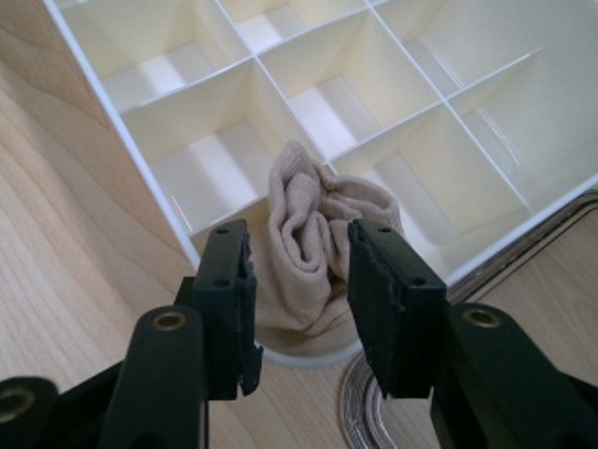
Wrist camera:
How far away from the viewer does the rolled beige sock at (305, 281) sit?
roughly 13.3cm
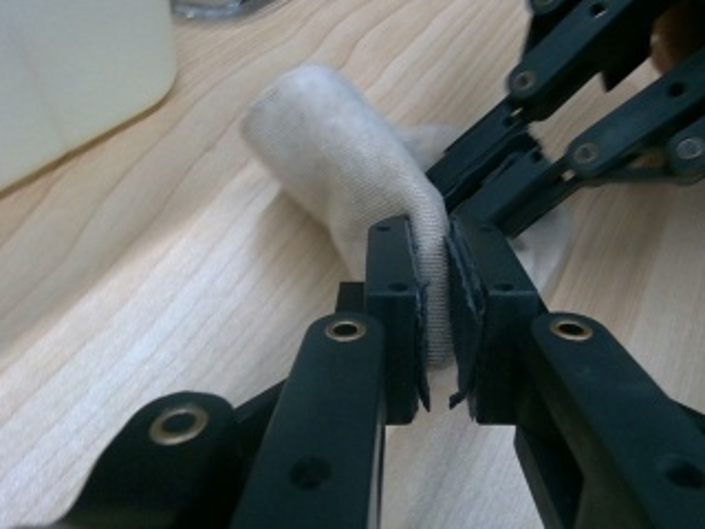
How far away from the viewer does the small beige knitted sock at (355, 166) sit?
roughly 9.9cm
